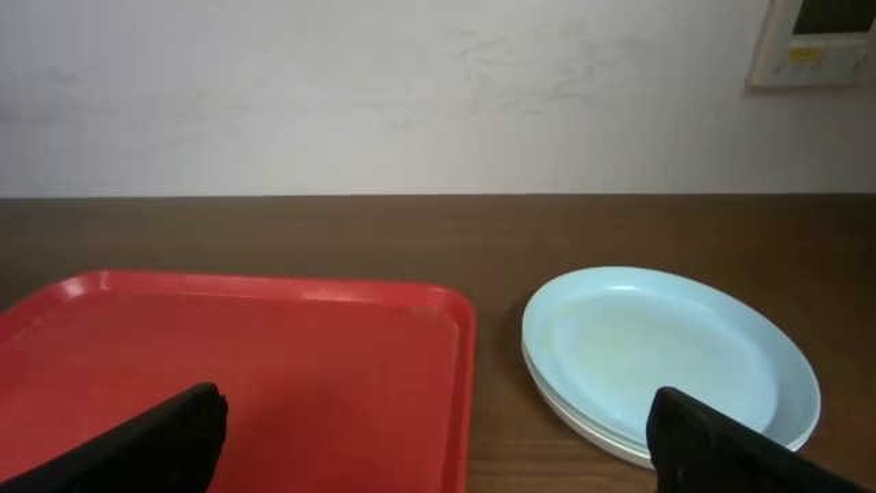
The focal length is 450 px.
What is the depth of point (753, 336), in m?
0.33
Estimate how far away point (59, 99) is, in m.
0.60
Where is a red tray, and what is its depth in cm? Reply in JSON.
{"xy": [336, 358], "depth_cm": 34.7}
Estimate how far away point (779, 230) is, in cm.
51.2
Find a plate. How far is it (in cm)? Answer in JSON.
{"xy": [634, 330], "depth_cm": 35.5}
